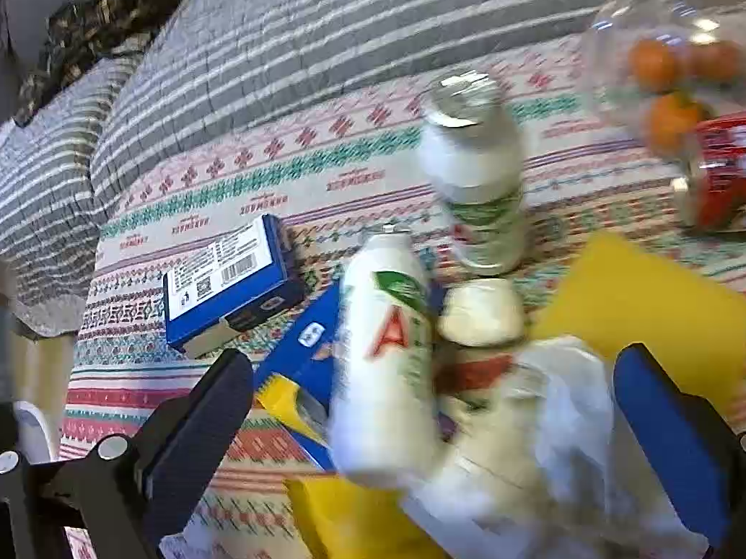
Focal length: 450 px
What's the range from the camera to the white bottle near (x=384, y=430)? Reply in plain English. As far as I can tell, the white bottle near (x=384, y=430) is 13.3 cm from the camera.
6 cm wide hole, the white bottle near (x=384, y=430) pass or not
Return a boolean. true
